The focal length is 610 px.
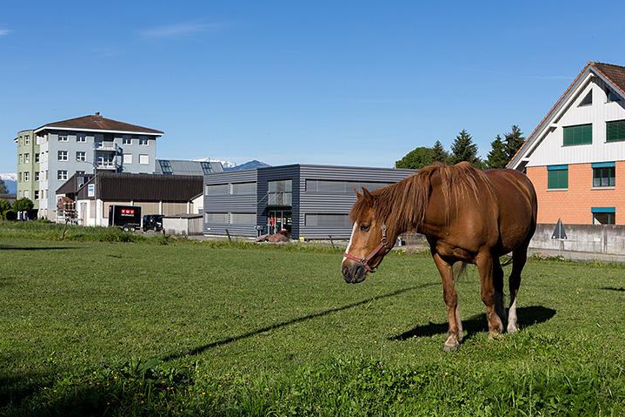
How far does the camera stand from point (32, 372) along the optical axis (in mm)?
5956

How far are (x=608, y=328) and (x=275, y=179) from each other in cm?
5603

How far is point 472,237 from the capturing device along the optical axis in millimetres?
6768

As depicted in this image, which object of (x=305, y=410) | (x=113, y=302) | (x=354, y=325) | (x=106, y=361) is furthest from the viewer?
(x=113, y=302)

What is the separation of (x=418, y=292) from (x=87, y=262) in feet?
44.1

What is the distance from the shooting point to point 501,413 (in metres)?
4.42

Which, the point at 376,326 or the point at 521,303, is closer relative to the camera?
the point at 376,326

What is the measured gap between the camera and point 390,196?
6671 millimetres

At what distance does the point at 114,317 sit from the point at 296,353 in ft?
13.2

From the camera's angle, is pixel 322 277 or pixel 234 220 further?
pixel 234 220

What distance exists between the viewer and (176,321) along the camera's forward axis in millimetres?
9503

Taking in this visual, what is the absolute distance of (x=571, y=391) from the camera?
4.72 metres

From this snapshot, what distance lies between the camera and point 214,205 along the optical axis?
7186 centimetres

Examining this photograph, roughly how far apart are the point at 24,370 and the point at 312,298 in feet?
23.5

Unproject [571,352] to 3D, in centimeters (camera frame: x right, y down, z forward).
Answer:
(270, 149, 632)

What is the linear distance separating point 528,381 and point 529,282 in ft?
40.5

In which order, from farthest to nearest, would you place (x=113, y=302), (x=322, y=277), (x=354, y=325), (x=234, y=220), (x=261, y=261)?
(x=234, y=220), (x=261, y=261), (x=322, y=277), (x=113, y=302), (x=354, y=325)

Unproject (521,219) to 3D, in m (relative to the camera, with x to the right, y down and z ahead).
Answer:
(2.68, 0.14, 7.77)

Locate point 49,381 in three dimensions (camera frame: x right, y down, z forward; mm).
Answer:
(-2197, 1443, 5110)

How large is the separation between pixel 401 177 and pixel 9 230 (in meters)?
37.1

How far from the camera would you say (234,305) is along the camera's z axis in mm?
11451

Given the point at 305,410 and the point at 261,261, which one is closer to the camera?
the point at 305,410

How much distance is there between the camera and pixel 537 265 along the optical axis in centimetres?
2387
